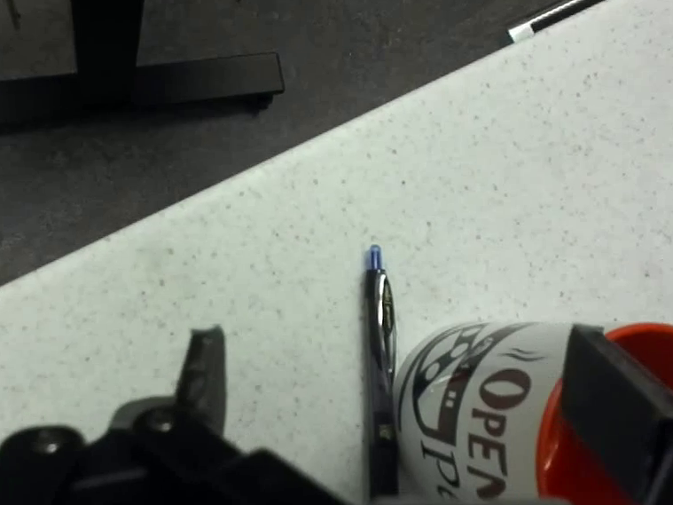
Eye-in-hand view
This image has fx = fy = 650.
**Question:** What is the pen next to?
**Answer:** The pen is lying next to a white mug with a red inside.

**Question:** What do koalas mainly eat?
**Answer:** Koalas mainly eat eucalyptus leaves.

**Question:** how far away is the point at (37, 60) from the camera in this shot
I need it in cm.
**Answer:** roughly 108.5 cm

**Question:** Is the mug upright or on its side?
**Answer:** The mug is lying on its side.

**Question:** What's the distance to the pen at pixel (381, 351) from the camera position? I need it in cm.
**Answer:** roughly 26.9 cm

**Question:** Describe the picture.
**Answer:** A robot gripper is over a speckled white table with a pen and a white mug with a red interior lying on it, above a dark floor.

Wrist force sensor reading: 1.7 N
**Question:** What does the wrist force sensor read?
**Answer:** 1.7 N

